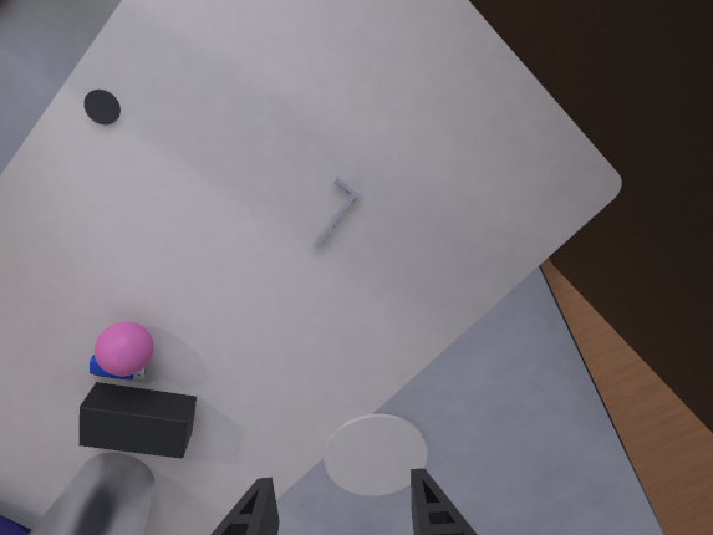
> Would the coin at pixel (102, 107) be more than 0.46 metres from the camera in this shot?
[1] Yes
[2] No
2
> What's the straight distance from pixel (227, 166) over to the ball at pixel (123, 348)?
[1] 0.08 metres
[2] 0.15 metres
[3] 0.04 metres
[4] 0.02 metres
2
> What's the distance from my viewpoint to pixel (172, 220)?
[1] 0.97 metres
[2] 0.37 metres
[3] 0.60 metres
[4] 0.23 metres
2
